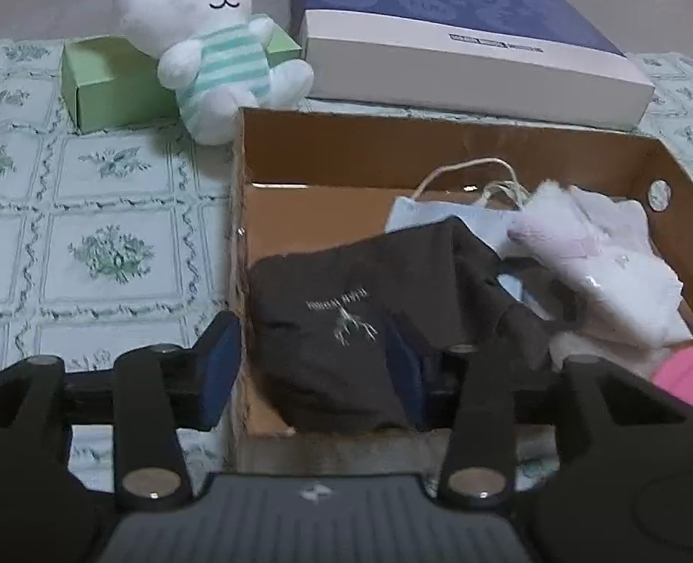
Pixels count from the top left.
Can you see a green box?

yep

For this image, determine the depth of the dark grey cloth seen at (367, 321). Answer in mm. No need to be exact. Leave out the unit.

277

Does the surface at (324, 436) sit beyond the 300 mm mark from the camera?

nope

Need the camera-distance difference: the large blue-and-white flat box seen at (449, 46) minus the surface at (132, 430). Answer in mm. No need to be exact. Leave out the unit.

365

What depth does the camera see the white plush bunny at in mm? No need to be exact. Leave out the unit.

334

